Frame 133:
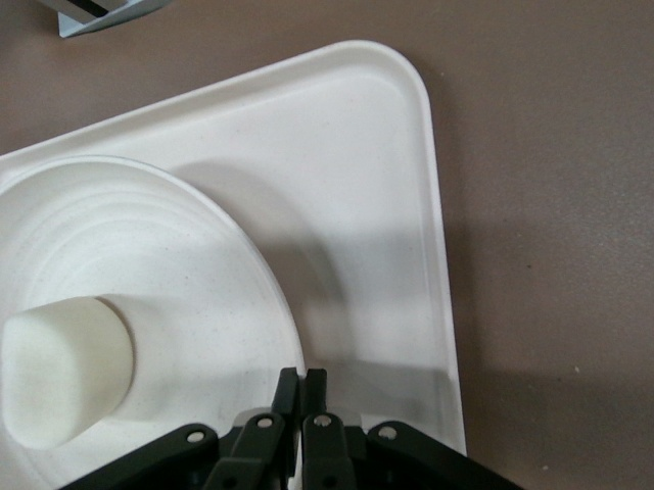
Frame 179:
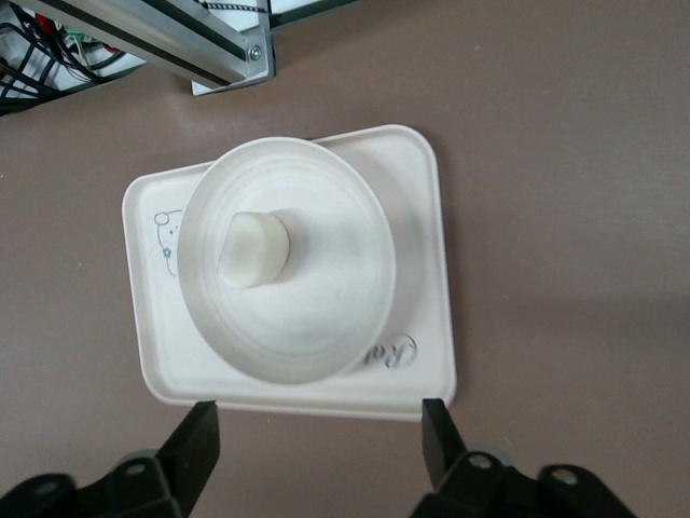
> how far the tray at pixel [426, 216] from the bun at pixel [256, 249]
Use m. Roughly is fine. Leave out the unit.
0.13
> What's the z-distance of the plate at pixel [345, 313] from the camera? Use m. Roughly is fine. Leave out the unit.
0.34
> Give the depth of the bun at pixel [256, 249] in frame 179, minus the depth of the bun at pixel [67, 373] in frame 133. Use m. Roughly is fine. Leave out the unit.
0.16
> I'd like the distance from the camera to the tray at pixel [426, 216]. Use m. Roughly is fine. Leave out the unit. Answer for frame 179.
0.31
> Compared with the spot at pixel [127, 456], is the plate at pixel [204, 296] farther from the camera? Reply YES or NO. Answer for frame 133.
YES
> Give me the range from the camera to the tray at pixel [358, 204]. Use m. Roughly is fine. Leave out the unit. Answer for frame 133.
0.16
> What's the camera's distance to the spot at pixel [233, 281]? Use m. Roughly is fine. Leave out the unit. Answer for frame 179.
0.31
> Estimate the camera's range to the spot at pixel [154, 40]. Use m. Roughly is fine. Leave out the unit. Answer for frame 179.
0.27
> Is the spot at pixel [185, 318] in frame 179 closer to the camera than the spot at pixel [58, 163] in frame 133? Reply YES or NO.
NO
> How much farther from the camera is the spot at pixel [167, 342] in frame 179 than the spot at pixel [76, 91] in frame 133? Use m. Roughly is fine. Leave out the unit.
0.18
